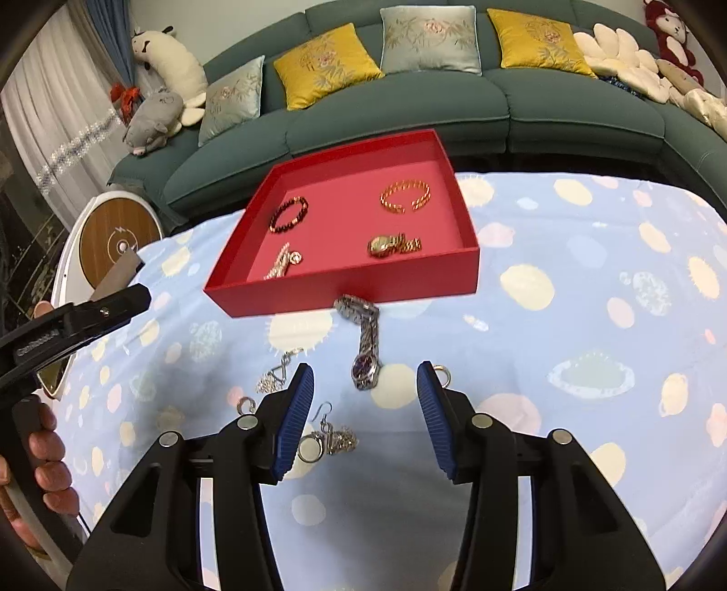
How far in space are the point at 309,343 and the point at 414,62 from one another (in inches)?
45.53

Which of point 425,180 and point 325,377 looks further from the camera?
point 425,180

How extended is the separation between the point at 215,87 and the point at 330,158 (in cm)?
131.9

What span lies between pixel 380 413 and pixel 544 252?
196mm

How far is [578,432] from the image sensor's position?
4.82 inches

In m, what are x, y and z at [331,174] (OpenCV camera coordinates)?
(-0.048, -0.176, 0.382)

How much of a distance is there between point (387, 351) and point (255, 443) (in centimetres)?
14.3

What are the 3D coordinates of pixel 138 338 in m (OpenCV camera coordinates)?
(-0.328, 0.063, 0.306)

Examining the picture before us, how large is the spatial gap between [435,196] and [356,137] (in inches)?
22.70

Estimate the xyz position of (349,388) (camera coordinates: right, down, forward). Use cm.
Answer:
(-1.0, 6.7, 19.3)

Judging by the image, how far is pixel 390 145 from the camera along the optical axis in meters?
0.340

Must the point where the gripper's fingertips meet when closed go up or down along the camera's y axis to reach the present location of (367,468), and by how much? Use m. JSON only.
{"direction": "down", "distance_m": 0.074}

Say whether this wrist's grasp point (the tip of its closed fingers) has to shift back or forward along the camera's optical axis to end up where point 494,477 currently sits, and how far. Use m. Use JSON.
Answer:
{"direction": "back", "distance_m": 0.077}

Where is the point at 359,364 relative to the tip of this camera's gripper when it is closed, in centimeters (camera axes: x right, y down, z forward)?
(-0.5, 1.4, 6.9)

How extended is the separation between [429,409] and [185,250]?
464 mm

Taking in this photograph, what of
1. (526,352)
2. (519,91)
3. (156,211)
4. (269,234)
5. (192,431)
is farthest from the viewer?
(156,211)

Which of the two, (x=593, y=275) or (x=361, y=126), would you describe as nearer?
(x=593, y=275)

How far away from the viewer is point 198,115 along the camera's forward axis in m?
1.073

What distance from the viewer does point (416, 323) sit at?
0.210 metres

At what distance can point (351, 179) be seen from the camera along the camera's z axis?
0.374m

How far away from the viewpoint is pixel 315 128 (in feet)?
2.492

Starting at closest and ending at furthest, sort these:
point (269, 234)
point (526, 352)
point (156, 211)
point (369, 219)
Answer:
point (526, 352) < point (369, 219) < point (269, 234) < point (156, 211)

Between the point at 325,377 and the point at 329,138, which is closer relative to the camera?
the point at 325,377

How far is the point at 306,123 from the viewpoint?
775 mm

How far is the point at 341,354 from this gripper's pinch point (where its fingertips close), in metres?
0.085

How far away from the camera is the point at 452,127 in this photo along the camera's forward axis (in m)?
0.671

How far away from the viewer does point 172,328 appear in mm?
294
